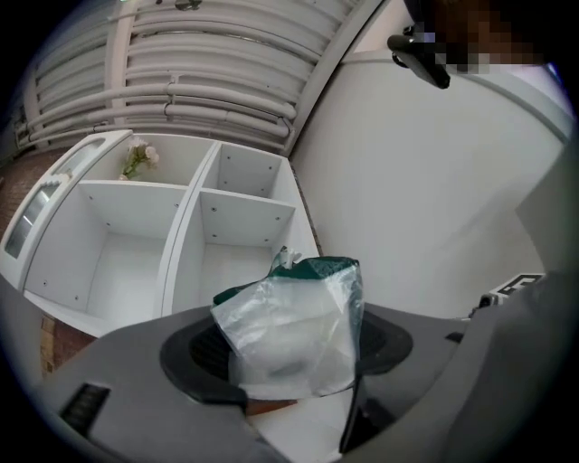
the surface at (272, 106) distance to camera (cm): 81.9
extra depth of the surface at (370, 125) over the surface at (384, 275) (cm): 9.2
the surface at (308, 246) depth (cm): 33.0
